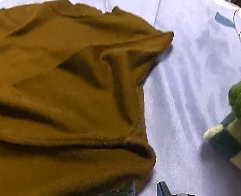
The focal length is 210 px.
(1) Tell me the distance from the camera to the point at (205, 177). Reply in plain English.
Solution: The depth is 20.1 centimetres.
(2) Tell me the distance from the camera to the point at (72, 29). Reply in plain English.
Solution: The depth is 32.7 centimetres.
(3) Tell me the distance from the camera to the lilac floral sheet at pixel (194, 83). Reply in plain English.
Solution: The depth is 26.9 centimetres.
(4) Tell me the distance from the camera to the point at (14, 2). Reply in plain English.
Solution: The depth is 44.6 centimetres.
